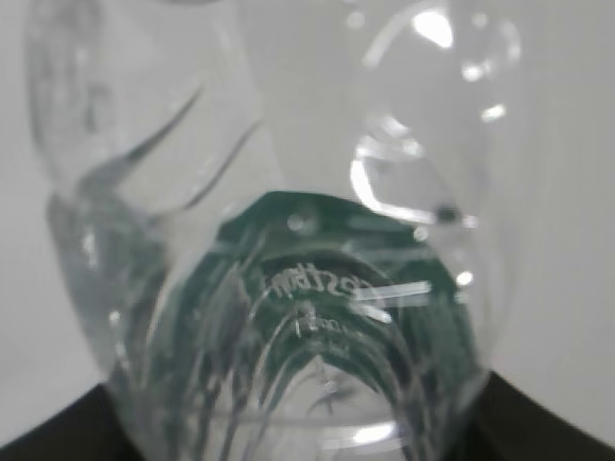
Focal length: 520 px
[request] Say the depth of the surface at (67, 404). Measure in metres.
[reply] 0.273 metres, roughly.
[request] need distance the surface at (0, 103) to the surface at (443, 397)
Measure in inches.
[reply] That's roughly 9.6 inches.
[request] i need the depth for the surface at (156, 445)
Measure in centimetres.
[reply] The surface at (156, 445) sits about 8.5 centimetres away.
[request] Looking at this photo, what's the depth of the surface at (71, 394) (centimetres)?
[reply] The surface at (71, 394) sits about 27.7 centimetres away.
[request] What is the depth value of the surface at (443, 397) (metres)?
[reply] The depth is 0.090 metres.
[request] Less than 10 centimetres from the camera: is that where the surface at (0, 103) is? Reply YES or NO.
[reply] NO
